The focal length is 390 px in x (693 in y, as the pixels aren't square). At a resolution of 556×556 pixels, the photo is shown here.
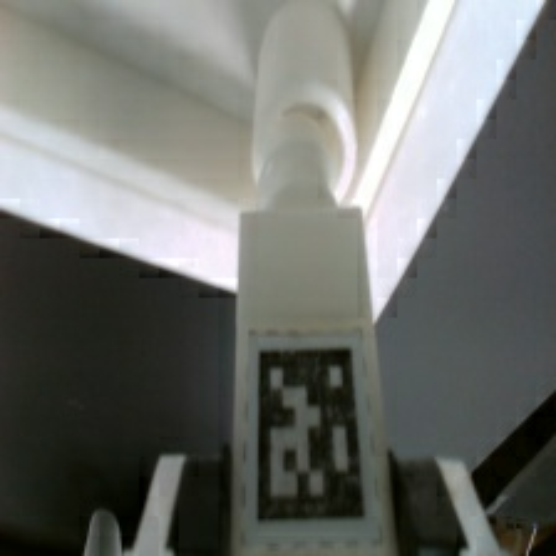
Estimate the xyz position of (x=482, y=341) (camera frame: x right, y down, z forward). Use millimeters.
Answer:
(111, 21, 218)

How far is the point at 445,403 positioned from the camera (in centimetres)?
25.0

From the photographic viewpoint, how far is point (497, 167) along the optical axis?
0.163 metres

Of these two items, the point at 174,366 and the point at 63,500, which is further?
the point at 63,500

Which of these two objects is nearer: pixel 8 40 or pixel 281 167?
pixel 281 167

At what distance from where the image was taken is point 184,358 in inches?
9.12

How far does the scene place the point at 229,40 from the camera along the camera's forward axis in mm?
135

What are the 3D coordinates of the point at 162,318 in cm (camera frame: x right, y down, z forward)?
(-6.5, 1.4, 21.4)

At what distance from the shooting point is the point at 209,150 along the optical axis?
139 mm

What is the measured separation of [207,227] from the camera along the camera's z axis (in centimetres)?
13.9

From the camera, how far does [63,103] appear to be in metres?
0.127

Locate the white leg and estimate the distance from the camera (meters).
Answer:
[309, 261], 0.081 meters

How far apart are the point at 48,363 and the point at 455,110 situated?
0.768 ft

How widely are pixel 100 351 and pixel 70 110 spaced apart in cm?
12.3

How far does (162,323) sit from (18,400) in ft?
0.392

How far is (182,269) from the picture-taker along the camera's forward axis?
0.149m

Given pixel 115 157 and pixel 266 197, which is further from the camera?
pixel 115 157

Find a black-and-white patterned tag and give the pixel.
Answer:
[309,435]

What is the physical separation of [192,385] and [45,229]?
97 millimetres
